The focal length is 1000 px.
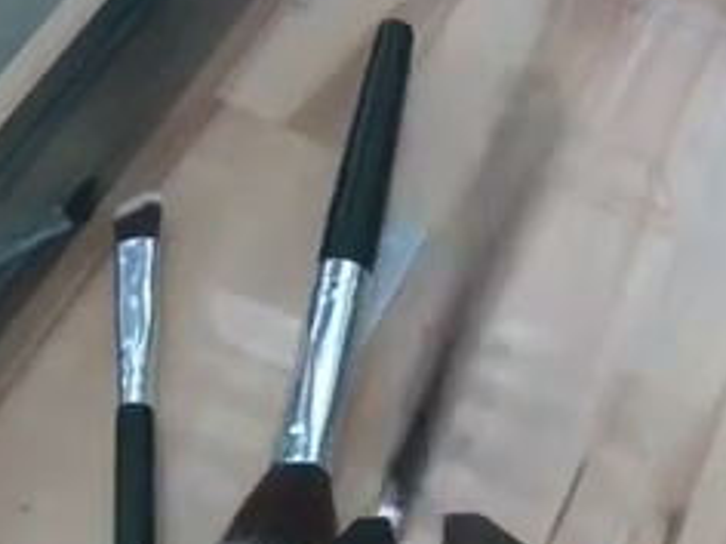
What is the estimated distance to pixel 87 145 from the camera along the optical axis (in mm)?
230

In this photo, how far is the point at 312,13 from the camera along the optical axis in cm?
25.9

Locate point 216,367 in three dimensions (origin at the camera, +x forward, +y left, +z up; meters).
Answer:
(0.208, 0.031, -0.020)

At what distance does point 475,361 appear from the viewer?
8.25 inches

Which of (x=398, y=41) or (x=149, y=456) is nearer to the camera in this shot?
(x=149, y=456)

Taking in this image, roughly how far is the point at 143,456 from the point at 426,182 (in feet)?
0.294

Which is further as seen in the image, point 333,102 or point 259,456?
point 333,102

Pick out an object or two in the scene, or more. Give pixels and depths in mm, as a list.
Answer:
- thin dark brush [462,290]: 218 mm

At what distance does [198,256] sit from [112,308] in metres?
0.022

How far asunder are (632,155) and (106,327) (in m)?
0.126

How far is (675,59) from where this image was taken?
25.2 centimetres

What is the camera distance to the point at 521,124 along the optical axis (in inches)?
9.50

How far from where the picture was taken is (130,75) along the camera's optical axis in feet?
0.785

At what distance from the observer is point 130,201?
0.748 ft

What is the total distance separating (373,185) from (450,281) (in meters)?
0.027

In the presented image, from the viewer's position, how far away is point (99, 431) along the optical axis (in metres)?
0.200

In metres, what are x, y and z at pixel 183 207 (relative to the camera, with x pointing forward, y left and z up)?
(0.228, 0.041, 0.014)
